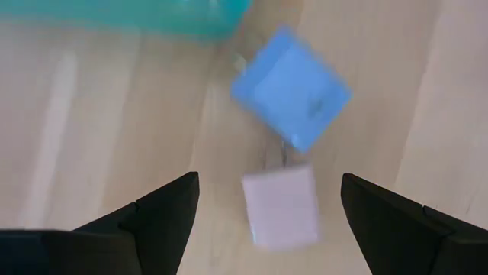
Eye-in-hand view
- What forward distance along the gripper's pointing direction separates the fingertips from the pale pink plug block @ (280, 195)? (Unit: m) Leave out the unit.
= 0.029
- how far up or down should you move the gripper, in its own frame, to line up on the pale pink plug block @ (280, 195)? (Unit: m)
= 0.025 down
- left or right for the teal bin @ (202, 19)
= left
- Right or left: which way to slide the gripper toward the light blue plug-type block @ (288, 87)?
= right
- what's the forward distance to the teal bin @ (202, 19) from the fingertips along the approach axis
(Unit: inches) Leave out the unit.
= 3.2
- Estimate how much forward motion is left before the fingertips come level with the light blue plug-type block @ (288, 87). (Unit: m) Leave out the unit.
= 0.043
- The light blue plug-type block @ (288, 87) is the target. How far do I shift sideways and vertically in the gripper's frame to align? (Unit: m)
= 0.013 to the right and 0.036 up
